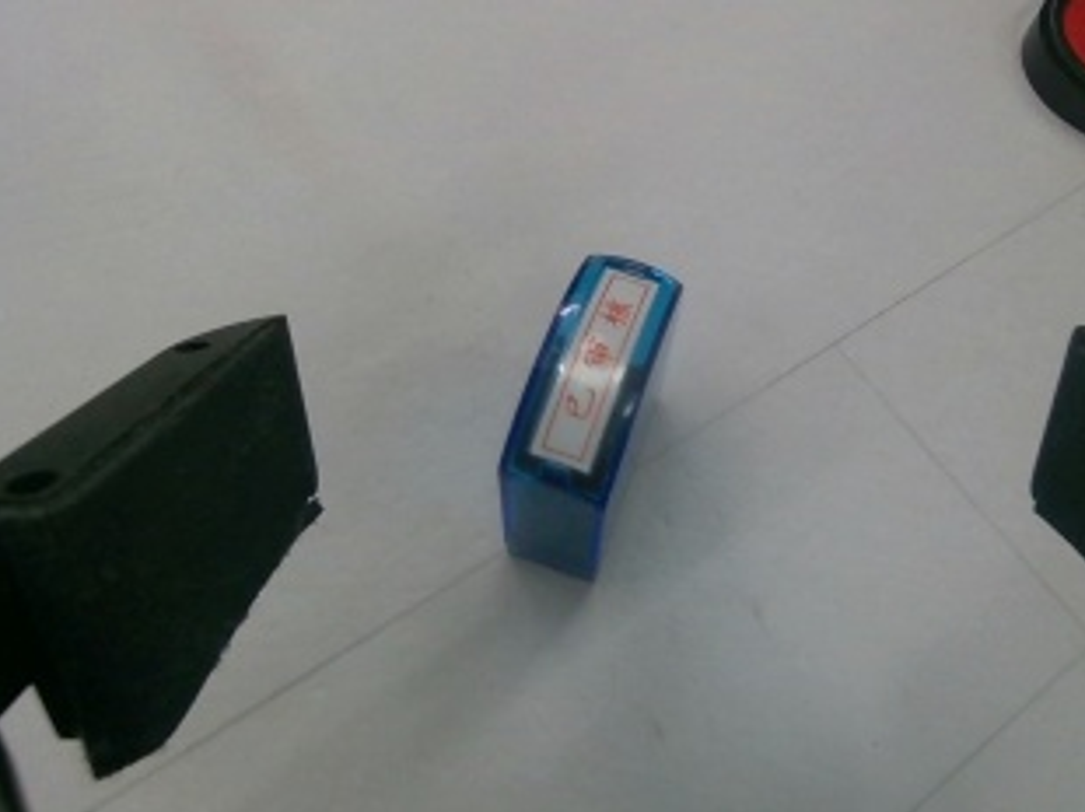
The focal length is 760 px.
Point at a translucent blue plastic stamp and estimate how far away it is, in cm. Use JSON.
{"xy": [600, 355], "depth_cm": 12.7}
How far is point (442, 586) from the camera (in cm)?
16.5
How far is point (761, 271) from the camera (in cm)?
20.6
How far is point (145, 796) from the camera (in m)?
0.14
